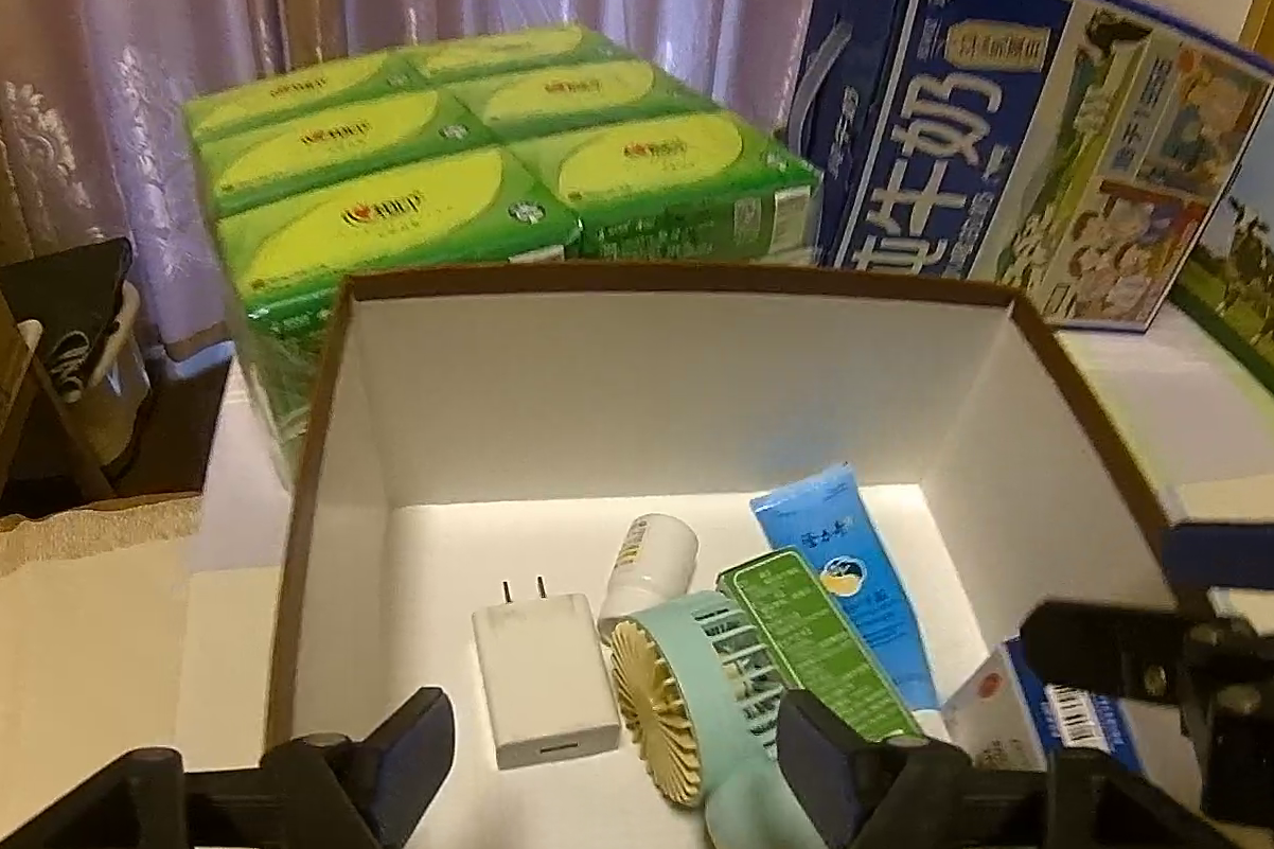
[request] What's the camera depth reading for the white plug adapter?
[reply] 25.7 cm
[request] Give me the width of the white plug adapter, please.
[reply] 4.0 cm
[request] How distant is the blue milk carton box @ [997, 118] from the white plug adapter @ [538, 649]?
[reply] 32.4 cm
